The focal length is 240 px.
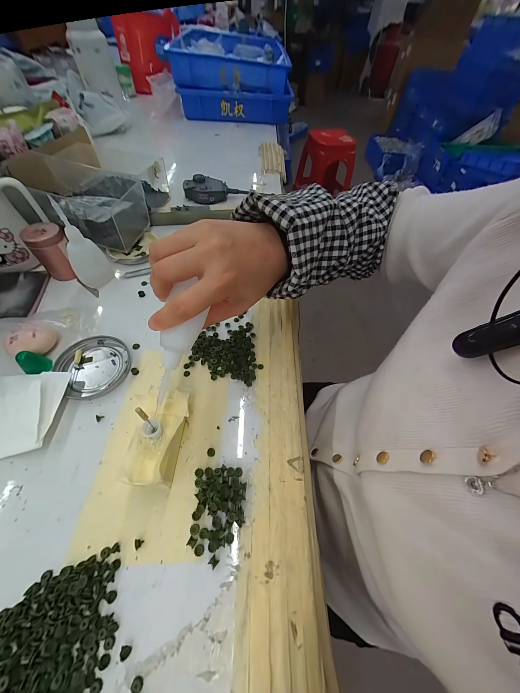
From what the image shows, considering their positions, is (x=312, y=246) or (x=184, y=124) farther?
(x=184, y=124)

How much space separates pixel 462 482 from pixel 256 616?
176 mm

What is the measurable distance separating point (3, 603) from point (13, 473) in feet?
0.302

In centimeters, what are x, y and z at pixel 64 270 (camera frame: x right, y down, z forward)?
(-28.1, -10.9, 34.6)

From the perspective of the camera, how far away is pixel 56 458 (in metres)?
0.228

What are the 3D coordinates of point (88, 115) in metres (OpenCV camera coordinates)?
(-0.462, -0.622, 0.646)

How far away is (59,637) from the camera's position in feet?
0.535

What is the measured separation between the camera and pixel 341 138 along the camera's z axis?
1.703 metres

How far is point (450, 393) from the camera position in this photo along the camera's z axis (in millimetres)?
182

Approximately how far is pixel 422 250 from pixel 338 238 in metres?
0.101

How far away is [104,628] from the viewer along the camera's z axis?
0.169 m

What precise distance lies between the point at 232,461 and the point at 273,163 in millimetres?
758

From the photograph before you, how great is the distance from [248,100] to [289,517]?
3.534 feet

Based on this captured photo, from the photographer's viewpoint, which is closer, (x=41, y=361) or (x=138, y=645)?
(x=138, y=645)

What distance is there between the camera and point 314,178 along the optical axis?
2069 millimetres

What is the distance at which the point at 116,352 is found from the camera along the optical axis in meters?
0.292

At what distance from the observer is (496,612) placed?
0.377 ft

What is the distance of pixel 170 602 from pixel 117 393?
7.36 inches

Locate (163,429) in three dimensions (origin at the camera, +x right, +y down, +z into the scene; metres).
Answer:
(-0.087, 0.075, 0.216)

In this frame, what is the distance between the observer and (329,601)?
12.17 inches

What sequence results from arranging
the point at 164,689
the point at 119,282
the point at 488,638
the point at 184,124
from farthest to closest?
1. the point at 184,124
2. the point at 119,282
3. the point at 164,689
4. the point at 488,638

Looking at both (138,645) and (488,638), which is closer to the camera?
(488,638)

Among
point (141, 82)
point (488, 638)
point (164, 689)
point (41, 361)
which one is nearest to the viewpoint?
point (488, 638)
